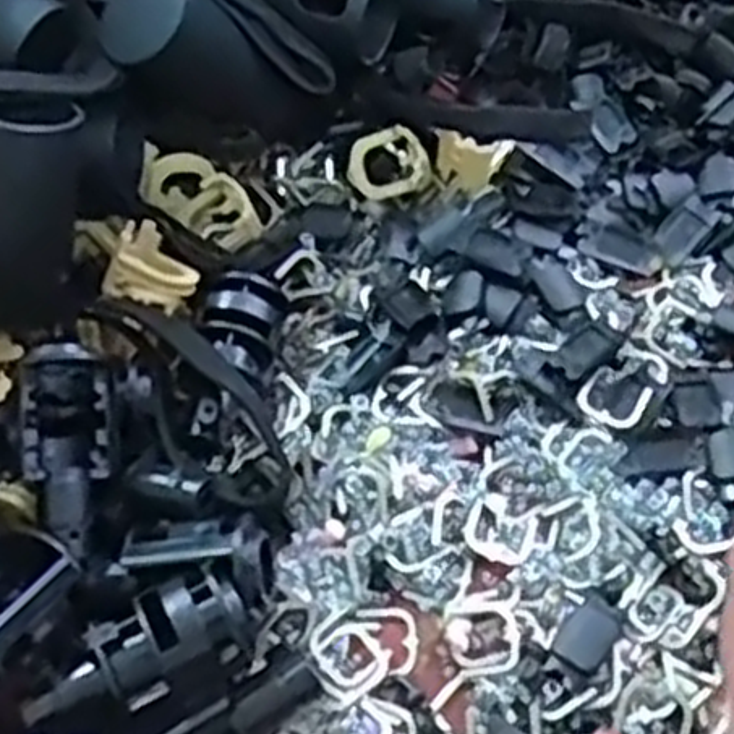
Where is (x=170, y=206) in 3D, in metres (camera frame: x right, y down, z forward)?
(-0.064, -0.052, 0.381)

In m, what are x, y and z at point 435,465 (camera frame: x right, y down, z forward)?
(0.020, 0.028, 0.336)

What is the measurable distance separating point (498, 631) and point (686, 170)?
163 millimetres

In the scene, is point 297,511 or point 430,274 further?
point 430,274

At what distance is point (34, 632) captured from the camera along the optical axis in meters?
0.28

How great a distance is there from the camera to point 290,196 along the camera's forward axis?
38.3 cm

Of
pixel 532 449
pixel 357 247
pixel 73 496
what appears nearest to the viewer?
pixel 73 496

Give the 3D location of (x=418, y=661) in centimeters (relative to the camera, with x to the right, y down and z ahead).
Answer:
(1.4, 7.7, 31.5)

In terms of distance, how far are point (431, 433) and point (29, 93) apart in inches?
5.75

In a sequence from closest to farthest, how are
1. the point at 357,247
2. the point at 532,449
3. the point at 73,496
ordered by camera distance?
the point at 73,496, the point at 532,449, the point at 357,247

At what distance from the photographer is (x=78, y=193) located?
337 millimetres

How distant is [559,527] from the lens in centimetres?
32.6

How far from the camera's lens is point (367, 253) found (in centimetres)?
37.2

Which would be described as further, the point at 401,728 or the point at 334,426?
the point at 334,426

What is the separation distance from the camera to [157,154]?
37.4cm

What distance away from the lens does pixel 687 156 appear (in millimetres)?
377

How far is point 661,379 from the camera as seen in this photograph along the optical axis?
34.4cm

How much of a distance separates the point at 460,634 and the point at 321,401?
0.08 m

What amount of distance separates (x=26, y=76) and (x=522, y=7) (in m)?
0.17

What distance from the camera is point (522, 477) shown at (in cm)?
33.4

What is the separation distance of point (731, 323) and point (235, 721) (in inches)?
7.16

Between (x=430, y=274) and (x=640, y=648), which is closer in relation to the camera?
(x=640, y=648)

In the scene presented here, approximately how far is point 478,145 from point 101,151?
0.12 metres
